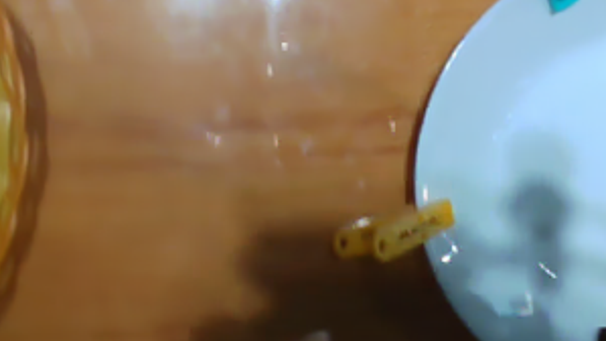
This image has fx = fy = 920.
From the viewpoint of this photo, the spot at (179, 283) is forty-three centimetres away.
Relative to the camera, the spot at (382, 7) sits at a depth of forty-two centimetres.
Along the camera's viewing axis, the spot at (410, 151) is forty-two centimetres out.
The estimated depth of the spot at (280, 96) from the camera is forty-two centimetres.
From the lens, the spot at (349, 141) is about forty-two centimetres away.
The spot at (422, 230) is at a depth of thirty-eight centimetres.
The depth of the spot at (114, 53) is forty-one centimetres.
